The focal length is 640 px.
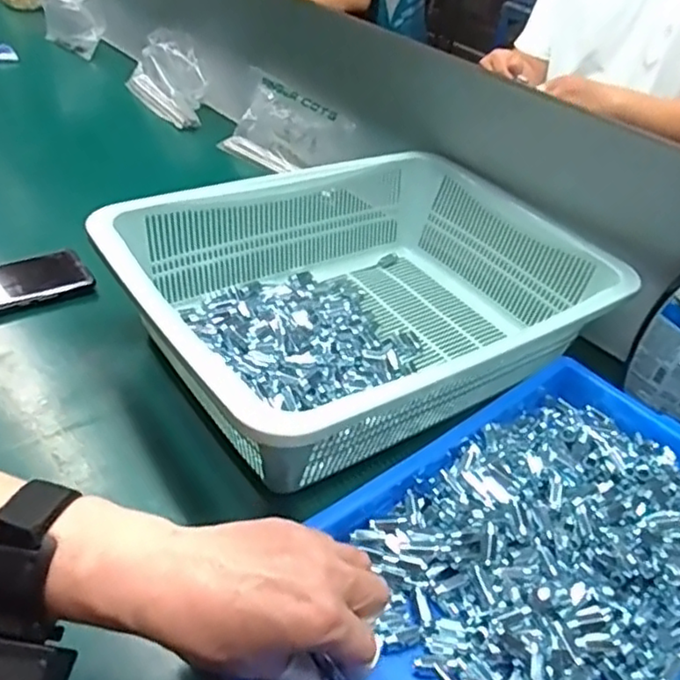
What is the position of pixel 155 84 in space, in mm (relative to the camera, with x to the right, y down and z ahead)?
(-313, -434, 1093)

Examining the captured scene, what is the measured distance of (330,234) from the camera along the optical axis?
732mm

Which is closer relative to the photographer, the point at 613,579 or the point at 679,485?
the point at 613,579

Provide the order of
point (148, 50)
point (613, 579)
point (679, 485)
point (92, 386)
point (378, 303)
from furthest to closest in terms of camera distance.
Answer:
point (148, 50), point (378, 303), point (92, 386), point (679, 485), point (613, 579)

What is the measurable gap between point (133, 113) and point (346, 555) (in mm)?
1107

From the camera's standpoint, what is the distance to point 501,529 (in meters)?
0.46

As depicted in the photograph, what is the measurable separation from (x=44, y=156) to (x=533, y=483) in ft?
3.63

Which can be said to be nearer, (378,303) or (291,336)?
(291,336)

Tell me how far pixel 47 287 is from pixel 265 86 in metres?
0.47

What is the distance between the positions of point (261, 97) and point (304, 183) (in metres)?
0.33

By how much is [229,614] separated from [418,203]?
0.57 m

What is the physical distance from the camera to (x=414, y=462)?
1.587 ft

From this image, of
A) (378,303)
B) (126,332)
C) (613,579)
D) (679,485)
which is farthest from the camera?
(378,303)

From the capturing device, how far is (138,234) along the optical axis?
587 mm

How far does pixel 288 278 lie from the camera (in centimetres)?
70.6

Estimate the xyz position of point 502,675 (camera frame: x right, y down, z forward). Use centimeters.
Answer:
(10.0, 20.7, 39.7)

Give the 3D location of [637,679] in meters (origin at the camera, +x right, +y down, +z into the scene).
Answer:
(0.188, 0.215, 0.407)

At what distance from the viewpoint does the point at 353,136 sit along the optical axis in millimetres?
872

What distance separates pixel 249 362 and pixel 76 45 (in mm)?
1025

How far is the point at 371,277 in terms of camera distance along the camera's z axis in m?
0.75

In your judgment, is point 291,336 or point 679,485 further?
point 291,336

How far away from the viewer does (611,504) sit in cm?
46.8

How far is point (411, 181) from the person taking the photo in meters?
0.76
